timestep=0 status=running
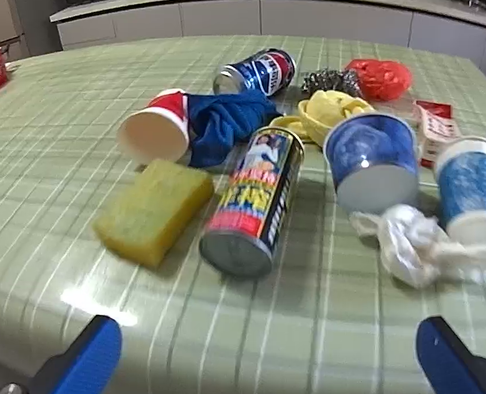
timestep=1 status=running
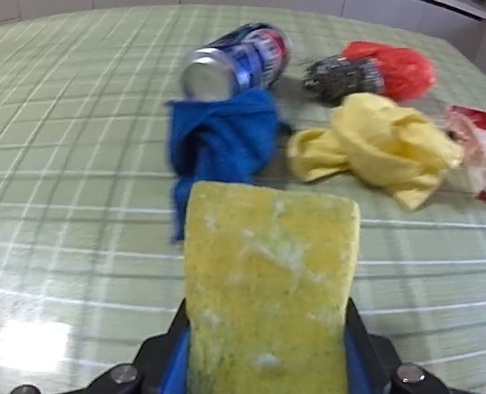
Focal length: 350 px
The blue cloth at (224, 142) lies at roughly 20.1 cm from the camera.
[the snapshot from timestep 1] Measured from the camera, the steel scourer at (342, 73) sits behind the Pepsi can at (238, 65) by 4.9 cm.
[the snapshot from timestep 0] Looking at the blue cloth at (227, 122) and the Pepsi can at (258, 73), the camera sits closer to the blue cloth.
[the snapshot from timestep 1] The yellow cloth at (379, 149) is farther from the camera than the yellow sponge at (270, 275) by 12.2 cm.
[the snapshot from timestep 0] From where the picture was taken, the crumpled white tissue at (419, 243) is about 22.1 cm away.
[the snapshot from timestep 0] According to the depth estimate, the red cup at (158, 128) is 32.8 cm from the camera.
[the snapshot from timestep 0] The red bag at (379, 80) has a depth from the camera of 41.5 cm.
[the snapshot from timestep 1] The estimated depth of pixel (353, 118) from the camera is 23.2 cm.
